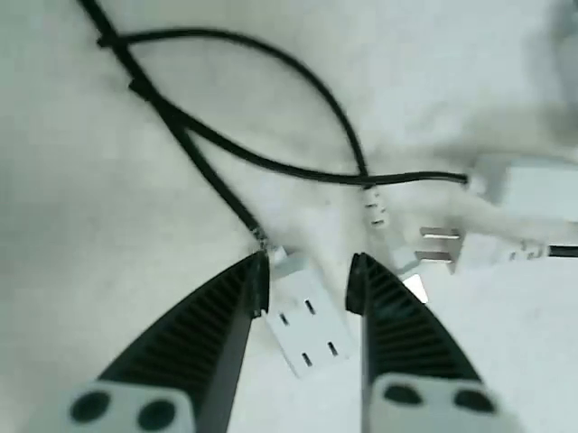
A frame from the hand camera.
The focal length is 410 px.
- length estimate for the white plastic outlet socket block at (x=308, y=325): 4.7 cm
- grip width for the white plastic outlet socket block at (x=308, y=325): 2.7 cm
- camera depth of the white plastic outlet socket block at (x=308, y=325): 16.9 cm
